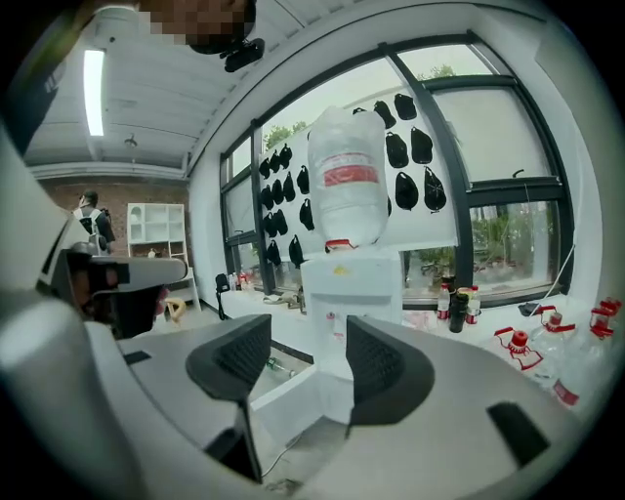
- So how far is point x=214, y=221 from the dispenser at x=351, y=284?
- 86.8 inches.
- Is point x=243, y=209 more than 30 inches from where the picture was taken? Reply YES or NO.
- YES.
